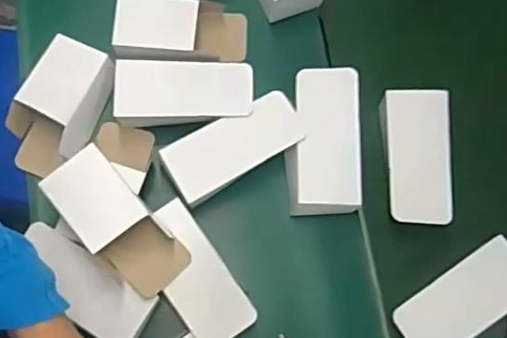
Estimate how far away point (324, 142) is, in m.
0.590
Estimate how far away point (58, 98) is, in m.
0.601
